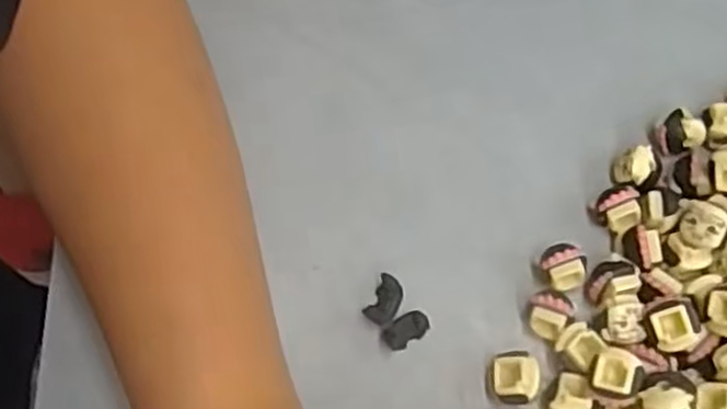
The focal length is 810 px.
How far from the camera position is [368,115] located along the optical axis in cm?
30.1

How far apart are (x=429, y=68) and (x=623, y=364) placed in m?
0.131

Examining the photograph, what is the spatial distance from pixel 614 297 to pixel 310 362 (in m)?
0.100

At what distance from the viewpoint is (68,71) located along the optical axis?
0.242m

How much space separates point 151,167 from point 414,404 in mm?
108

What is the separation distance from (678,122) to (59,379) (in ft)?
0.744

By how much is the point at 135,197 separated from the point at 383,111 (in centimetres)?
10.1

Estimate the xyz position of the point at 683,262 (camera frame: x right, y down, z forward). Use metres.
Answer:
(0.106, 0.019, 0.260)

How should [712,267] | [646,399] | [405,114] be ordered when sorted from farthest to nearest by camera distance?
[405,114], [712,267], [646,399]

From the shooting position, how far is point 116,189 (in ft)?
0.785

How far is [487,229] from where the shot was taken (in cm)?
28.5

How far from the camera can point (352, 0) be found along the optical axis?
318mm

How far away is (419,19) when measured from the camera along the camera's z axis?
313 millimetres

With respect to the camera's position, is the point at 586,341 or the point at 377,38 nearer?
the point at 586,341

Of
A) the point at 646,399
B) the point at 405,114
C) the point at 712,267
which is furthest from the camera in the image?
the point at 405,114

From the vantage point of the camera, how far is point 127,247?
23.5cm

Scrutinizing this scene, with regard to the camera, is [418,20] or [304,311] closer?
[304,311]

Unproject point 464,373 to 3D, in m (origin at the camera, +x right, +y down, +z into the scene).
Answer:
(0.033, 0.054, 0.262)

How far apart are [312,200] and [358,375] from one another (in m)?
0.064

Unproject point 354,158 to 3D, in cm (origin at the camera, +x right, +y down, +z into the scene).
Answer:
(-0.3, -1.7, 29.6)

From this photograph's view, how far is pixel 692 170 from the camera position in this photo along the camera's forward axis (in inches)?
10.59

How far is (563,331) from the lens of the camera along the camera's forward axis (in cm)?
25.5
